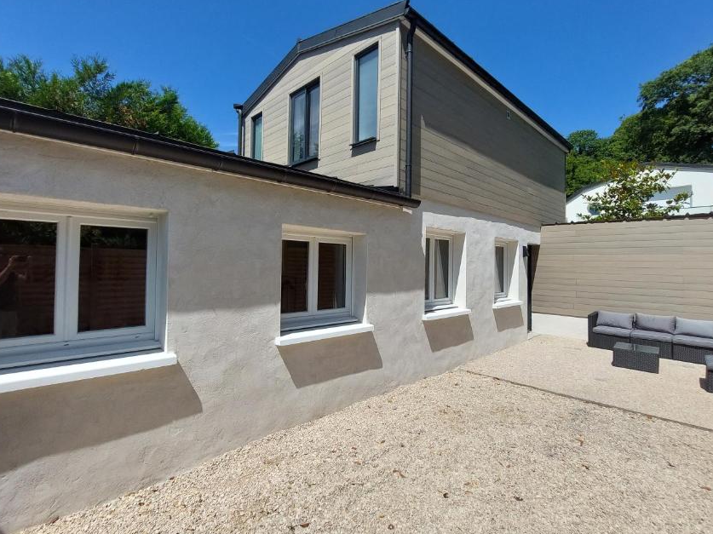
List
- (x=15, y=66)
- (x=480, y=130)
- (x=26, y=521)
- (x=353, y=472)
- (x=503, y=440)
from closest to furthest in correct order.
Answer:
(x=26, y=521), (x=353, y=472), (x=503, y=440), (x=480, y=130), (x=15, y=66)

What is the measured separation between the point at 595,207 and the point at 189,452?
59.8 feet

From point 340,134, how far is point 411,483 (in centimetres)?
602

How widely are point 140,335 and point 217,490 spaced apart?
5.07 feet

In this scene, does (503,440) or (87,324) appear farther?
(503,440)

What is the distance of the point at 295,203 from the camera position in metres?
4.22

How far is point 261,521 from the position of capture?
9.29 feet

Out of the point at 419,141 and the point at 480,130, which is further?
the point at 480,130

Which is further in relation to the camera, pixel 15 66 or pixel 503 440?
pixel 15 66

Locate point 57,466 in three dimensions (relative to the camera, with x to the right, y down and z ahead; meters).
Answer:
(-2.26, 1.50, 2.73)

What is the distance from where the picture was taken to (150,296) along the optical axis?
337 centimetres

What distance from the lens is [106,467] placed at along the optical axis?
2.96 metres

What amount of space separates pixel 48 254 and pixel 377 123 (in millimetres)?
5051

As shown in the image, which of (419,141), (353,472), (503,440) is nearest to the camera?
(353,472)

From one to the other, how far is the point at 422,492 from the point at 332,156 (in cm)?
598

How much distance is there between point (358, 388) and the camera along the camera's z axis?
16.6 feet

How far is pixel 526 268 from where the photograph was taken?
930cm

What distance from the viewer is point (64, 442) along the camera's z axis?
275 cm

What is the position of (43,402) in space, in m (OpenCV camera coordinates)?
(-2.31, 0.99, 2.64)

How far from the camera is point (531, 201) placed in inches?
386

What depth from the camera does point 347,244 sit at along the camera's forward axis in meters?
5.25

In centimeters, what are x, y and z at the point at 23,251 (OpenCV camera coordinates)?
(-263, -13, 277)

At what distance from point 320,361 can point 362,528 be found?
6.50ft
